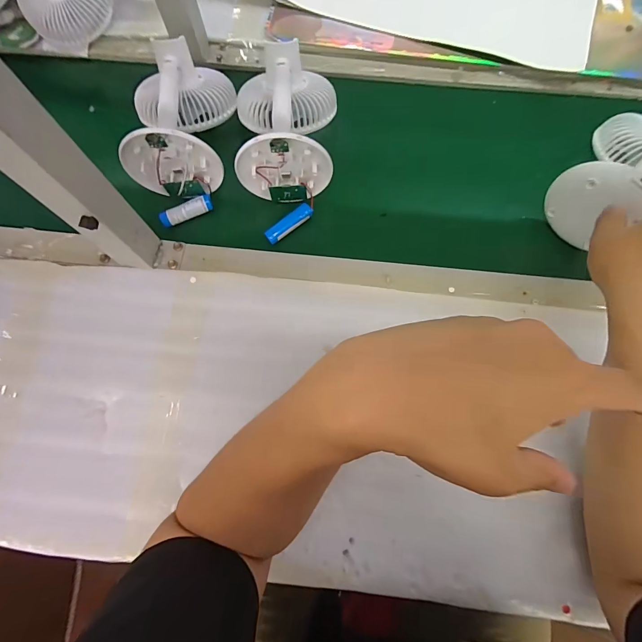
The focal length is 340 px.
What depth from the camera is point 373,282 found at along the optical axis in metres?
0.410

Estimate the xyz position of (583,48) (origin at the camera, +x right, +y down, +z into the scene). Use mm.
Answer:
(376, -391, 488)

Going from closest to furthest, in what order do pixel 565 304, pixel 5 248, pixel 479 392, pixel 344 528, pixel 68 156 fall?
pixel 479 392 < pixel 68 156 < pixel 344 528 < pixel 565 304 < pixel 5 248

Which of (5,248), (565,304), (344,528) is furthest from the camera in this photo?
(5,248)

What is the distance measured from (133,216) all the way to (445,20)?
1.863ft

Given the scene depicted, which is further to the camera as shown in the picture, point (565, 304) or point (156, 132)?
point (565, 304)

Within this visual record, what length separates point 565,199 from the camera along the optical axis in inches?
15.19

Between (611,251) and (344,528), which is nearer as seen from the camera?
(611,251)

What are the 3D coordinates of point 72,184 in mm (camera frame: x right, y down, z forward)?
(-206, -113, 282)

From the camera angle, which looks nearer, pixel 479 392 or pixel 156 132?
pixel 479 392

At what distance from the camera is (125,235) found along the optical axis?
14.05 inches

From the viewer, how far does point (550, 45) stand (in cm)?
49.7

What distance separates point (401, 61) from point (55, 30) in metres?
0.511

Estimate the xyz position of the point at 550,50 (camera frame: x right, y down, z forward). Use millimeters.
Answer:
(334, -394, 494)

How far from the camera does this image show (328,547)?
1.087 feet

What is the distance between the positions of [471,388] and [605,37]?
71.0cm

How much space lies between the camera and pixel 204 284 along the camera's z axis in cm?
40.9

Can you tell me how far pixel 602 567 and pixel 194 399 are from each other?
40.6 cm

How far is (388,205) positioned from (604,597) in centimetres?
59.2

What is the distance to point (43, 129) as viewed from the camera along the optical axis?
9.73 inches

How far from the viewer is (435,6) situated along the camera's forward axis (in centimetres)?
55.0

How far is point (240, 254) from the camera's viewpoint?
43.4 cm

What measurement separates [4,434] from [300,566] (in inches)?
13.79
